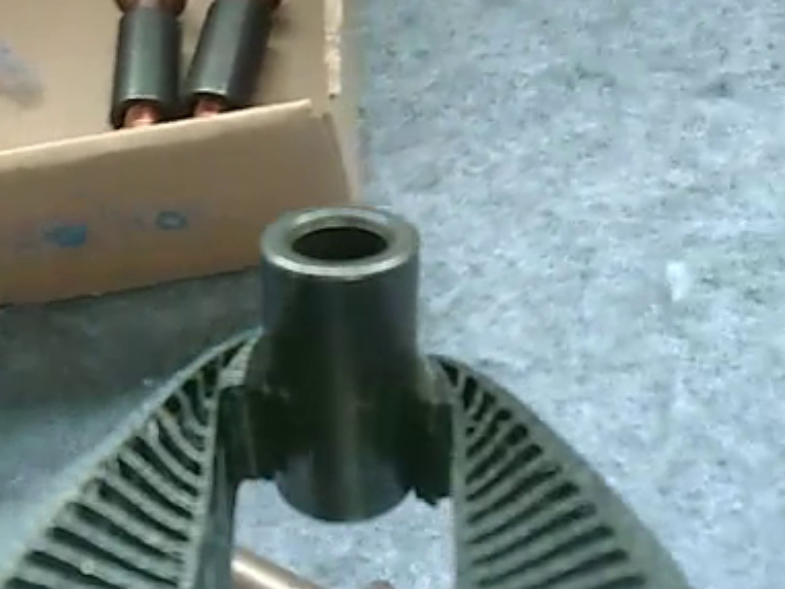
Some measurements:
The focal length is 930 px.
Q: How wide do my fingers need to spread to hold the black cylindrical metal sleeve?
A: About 0.8 inches.
Q: Longest visible extent of the black cylindrical metal sleeve?
A: Roughly 1.4 inches at its longest.
Q: What's the z-distance of the black cylindrical metal sleeve from the camera?
A: Close to 3.9 inches.
